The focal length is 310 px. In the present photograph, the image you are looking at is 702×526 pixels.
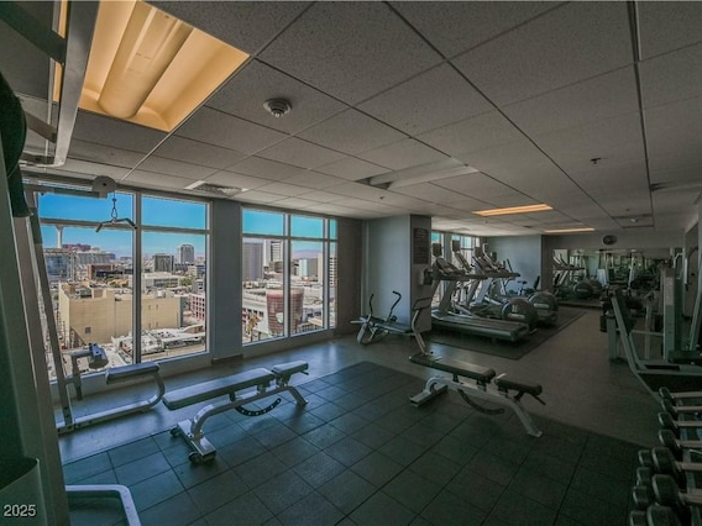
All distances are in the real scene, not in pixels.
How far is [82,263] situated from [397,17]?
14.9ft

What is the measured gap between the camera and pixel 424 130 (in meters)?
2.21

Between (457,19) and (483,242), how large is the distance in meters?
11.5

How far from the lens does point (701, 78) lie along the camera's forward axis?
1499 mm

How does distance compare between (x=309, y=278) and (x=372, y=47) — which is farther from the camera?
(x=309, y=278)

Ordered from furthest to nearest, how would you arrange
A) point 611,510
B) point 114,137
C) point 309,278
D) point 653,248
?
point 653,248 > point 309,278 > point 114,137 > point 611,510

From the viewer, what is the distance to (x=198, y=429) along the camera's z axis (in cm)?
270

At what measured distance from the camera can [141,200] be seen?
4.29 metres

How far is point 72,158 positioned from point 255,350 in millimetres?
3563

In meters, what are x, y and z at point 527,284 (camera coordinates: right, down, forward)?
(6.31, 0.78, 10.72)

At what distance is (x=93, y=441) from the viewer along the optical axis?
2.84m

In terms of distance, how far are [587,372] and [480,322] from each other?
2.05m

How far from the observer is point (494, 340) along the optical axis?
5.87 meters

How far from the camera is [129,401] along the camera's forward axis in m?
3.61

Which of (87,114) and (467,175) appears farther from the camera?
(467,175)

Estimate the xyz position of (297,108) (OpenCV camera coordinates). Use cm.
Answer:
(-33, -96, 191)

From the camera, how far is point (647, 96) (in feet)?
5.56

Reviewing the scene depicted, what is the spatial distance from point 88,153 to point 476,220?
6.74m

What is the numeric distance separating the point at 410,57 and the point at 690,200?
5.85m

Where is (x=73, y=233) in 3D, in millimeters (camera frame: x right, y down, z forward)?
(-3353, -351, 3847)

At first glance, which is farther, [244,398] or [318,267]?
[318,267]

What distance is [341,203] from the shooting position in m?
5.04

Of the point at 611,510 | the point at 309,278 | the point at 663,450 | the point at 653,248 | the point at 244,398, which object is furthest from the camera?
the point at 653,248
